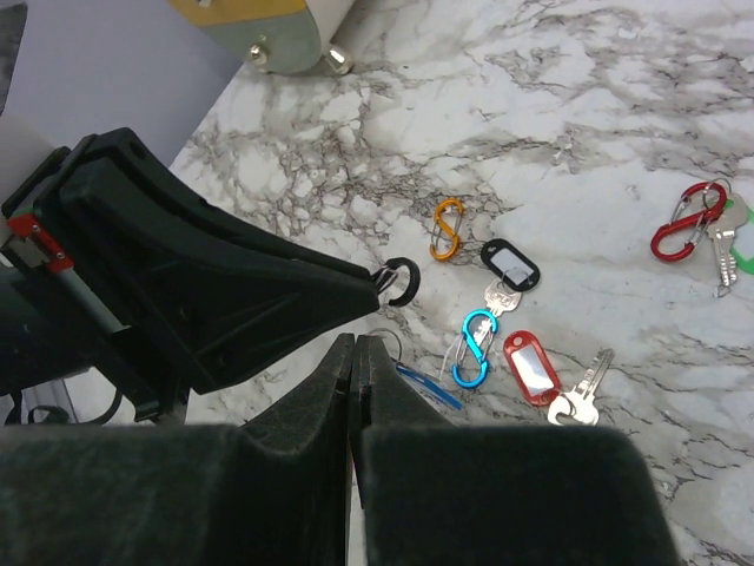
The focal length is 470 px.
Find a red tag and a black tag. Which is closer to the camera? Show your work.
Red tag: pixel (537, 380), depth ≈ 27.1 cm
Black tag: pixel (509, 264), depth ≈ 31.0 cm
Depths: 27.1 < 31.0
Closer: red tag
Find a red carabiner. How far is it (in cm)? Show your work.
Pixel: (698, 221)
Edges: (659, 259), (717, 184)
Size in pixels = sqrt((717 - 659)^2 + (259 - 184)^2) = 95 px
True size ≈ 5.2 cm
Depth = focal length * true size / size in pixels = 470 * 5.2 / 95 = 25.7 cm
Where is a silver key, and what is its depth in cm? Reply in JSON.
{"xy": [734, 217], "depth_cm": 24.9}
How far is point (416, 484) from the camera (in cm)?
3.1
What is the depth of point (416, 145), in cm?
40.5
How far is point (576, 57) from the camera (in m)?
0.35
